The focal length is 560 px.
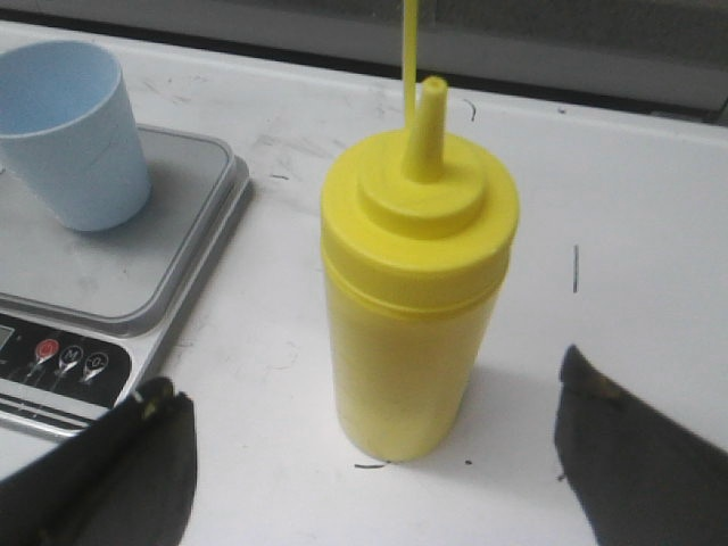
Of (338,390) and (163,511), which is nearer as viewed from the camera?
(163,511)

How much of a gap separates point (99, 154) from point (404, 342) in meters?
0.189

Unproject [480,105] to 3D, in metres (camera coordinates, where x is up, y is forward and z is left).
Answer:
(0.123, 0.448, -0.096)

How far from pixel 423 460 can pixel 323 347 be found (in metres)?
0.082

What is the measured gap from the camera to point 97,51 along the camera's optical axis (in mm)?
286

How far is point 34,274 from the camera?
1.007 ft

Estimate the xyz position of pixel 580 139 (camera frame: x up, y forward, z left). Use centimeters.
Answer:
(9.1, 42.5, -16.6)

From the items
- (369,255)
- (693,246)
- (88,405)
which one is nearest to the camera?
(369,255)

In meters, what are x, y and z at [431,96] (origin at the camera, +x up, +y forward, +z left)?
(0.042, 0.144, -0.018)

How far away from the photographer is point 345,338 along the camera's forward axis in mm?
194

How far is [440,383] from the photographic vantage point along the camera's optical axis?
212mm

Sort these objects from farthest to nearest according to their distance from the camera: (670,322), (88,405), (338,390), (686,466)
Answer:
(670,322)
(88,405)
(338,390)
(686,466)

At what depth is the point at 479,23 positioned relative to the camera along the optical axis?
0.409 meters

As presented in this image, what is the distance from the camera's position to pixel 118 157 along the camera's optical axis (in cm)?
29.0

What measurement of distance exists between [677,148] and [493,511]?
305 millimetres

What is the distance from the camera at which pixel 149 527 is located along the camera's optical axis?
8.4 cm

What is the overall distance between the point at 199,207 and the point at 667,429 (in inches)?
11.65

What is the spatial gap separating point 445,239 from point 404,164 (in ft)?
0.081

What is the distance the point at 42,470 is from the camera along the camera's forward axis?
0.230 feet

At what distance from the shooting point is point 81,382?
0.938 ft

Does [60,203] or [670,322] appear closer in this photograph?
[60,203]

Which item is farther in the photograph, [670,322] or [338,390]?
[670,322]

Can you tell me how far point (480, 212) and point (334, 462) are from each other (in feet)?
0.562
